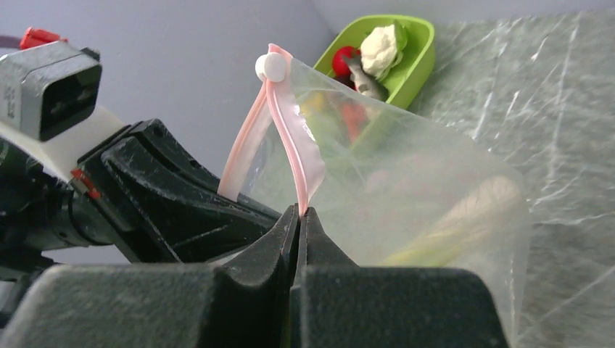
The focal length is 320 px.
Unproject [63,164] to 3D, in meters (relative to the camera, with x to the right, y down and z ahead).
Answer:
(-0.143, -0.005, 0.178)

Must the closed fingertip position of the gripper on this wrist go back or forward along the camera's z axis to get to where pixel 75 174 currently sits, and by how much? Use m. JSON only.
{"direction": "forward", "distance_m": 0.029}

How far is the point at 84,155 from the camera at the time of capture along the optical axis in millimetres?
187

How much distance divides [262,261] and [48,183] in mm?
227

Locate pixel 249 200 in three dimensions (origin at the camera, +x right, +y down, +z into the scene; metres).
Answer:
(-0.044, 0.019, 0.219)

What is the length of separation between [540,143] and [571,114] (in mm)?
58

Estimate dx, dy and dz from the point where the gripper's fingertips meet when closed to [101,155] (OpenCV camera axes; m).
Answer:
(-0.118, -0.029, 0.033)

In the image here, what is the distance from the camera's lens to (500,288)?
1.333ft

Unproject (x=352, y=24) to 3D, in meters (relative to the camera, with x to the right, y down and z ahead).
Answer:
(0.095, -0.360, 0.762)

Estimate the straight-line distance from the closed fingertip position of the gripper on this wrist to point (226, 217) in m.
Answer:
0.078

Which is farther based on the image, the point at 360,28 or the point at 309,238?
the point at 360,28

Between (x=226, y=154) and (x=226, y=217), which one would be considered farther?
(x=226, y=154)

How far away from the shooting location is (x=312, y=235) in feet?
0.342

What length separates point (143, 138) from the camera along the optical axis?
0.202 meters

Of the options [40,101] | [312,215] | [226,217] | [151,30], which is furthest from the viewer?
[151,30]

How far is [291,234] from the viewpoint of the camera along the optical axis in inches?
4.16

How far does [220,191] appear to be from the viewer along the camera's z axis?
0.212 m

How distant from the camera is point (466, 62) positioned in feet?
1.994

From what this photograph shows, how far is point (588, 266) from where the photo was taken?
374mm

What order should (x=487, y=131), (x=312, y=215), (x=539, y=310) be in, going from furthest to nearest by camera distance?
1. (x=487, y=131)
2. (x=539, y=310)
3. (x=312, y=215)

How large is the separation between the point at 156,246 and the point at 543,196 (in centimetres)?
48.1

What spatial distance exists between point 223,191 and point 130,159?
5.9cm

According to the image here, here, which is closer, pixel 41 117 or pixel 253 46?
pixel 41 117

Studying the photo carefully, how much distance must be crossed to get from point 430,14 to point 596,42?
0.317 m

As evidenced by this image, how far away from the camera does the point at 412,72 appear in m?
0.581

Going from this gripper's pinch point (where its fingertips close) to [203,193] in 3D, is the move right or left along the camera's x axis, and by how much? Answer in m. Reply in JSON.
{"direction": "left", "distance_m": 0.067}

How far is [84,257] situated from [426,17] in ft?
3.060
